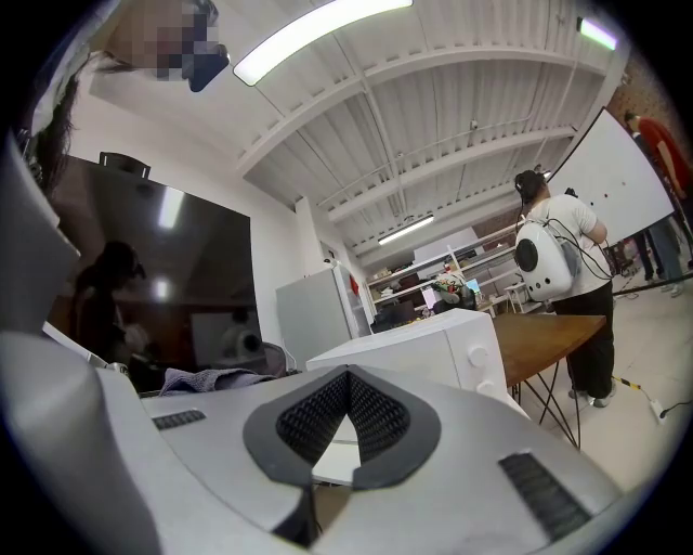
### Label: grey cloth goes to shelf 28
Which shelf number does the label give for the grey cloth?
The label gives shelf 28.

### Does point (478, 318) fall at a range of less than 0.59m from the camera? Answer in JSON.
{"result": true}

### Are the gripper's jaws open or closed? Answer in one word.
Closed

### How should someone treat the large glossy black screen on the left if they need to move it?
Hold it by its edges with two people and avoid pressing on the screen.

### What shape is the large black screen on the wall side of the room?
It is rectangular.

### What distance is point (401, 171) from the camera at in metres? Answer in JSON.
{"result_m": 2.17}

